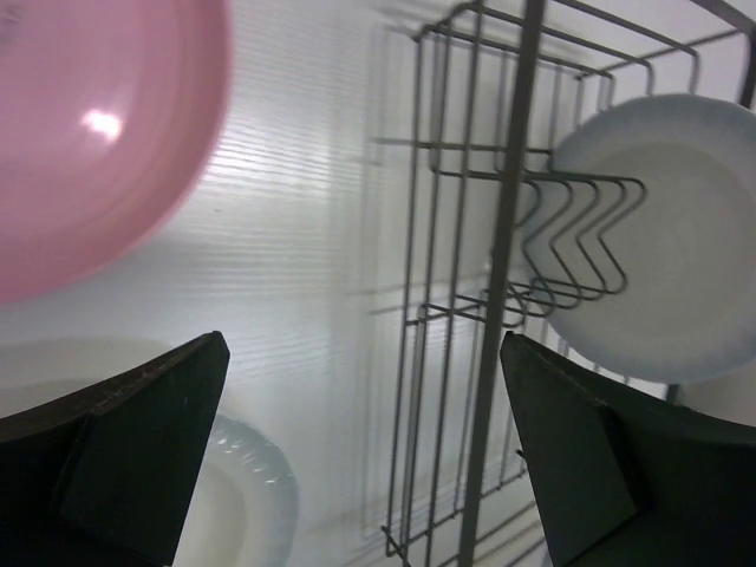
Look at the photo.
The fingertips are 12 cm off the table.
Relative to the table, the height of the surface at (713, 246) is 13 cm.
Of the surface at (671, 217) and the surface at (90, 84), the surface at (90, 84) is lower.
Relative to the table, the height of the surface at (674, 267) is 11 cm.
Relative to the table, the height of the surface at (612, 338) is 9 cm.
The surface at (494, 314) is 11 cm above the table.
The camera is 23 cm above the table.
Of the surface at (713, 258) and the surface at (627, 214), the surface at (627, 214) is lower.
